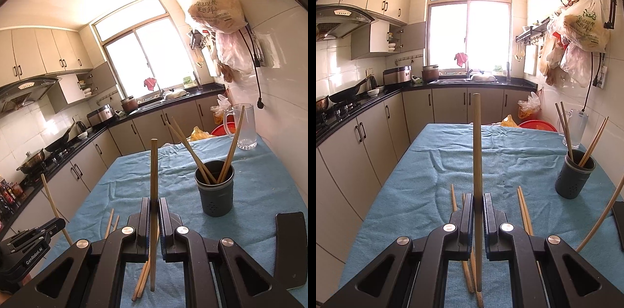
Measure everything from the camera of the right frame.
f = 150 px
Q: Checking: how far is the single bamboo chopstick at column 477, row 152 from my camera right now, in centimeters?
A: The single bamboo chopstick at column 477, row 152 sits about 11.4 centimeters away.
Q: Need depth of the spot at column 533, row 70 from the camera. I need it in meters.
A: About 1.337 meters.
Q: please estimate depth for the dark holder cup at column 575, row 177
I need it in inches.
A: The depth is 10.7 inches.
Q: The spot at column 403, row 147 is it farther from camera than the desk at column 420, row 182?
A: Yes.
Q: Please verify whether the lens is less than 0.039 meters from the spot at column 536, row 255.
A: No.
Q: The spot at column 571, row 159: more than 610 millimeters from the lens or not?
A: No.
